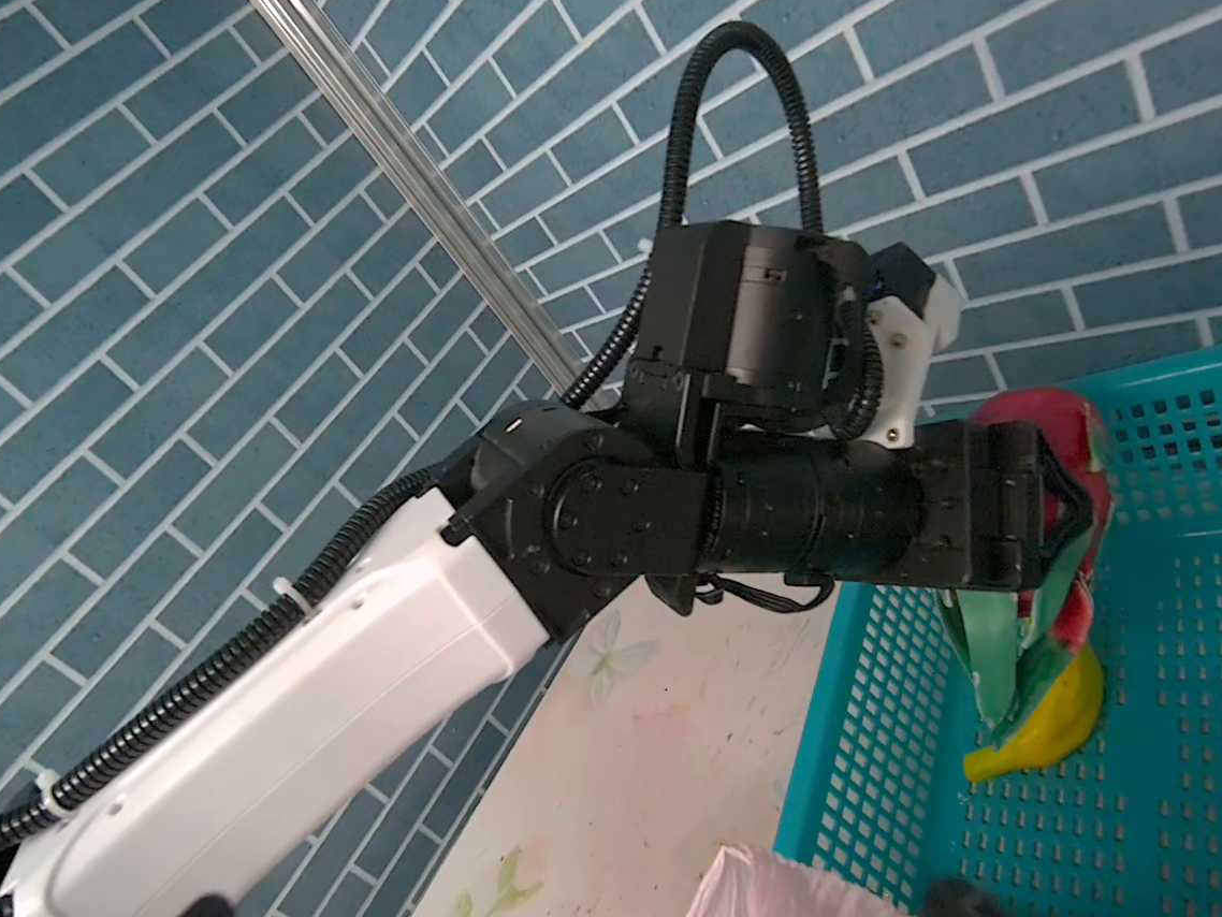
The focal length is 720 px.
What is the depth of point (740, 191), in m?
0.57
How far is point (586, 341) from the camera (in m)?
0.82
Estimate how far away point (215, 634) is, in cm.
64.5
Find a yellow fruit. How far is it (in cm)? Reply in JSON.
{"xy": [1058, 727], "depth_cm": 40.4}
